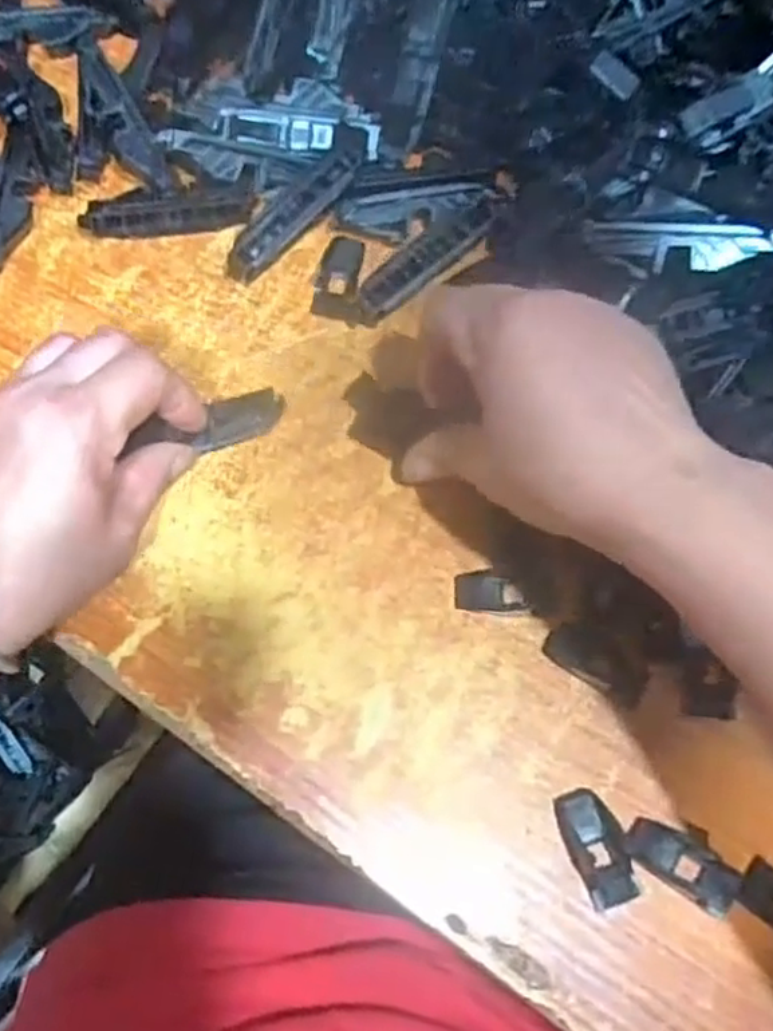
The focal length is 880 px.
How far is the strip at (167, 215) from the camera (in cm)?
41.7
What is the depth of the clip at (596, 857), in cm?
33.5
